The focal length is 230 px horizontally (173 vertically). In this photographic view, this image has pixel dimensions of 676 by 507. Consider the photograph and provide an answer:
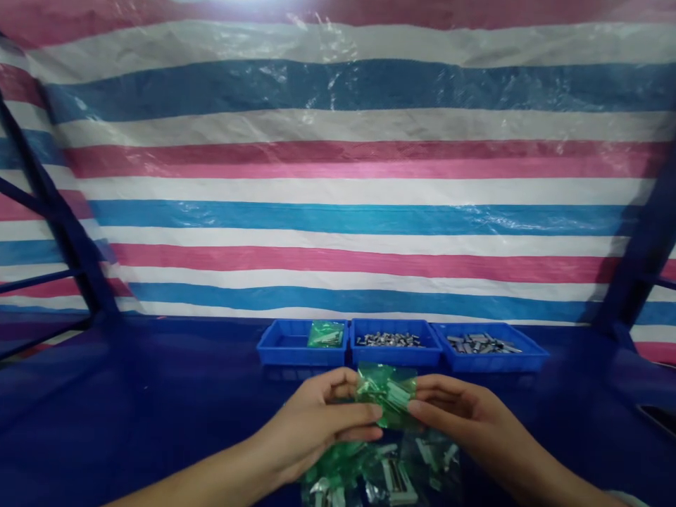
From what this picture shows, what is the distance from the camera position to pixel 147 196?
0.484 m

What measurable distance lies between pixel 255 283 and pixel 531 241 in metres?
0.592

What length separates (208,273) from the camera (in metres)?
0.550

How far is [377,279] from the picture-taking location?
0.508 metres

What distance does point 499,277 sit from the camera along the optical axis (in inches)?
18.07

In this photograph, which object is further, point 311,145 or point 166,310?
point 166,310

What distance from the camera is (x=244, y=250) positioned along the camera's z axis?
1.710ft

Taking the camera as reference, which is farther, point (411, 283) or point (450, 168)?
point (411, 283)

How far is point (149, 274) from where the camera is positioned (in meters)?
0.570

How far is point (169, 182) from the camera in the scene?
46.2 cm

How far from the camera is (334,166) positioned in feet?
1.257

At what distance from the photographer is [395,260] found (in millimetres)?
474

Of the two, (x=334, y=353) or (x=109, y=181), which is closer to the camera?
(x=334, y=353)

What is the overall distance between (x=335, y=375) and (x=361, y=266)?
0.945 feet

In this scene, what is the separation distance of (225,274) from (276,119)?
432 millimetres

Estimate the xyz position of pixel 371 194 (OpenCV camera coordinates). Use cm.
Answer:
(6.1, -14.2, 40.8)

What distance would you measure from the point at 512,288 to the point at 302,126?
22.77 inches

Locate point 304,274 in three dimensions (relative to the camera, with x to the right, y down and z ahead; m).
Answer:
(-0.077, 0.064, 0.525)

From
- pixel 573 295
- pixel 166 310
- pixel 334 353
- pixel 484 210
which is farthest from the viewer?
pixel 166 310

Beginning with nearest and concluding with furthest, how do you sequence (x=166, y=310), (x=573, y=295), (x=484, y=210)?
(x=484, y=210) → (x=573, y=295) → (x=166, y=310)

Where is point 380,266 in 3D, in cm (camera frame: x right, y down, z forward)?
(9.4, 3.6, 49.0)

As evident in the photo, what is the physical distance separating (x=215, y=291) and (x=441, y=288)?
0.531 m

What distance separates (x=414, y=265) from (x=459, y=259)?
8.6 cm
